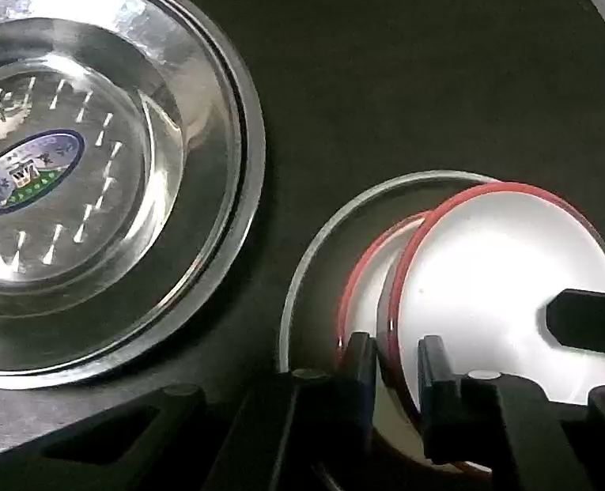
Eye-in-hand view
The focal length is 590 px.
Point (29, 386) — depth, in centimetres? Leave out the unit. 16.3
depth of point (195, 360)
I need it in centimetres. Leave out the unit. 20.5
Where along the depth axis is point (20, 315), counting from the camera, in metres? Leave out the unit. 0.178
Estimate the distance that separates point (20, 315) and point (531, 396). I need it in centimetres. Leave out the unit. 15.6
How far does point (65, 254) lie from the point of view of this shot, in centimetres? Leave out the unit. 19.7
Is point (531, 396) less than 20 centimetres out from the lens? Yes.
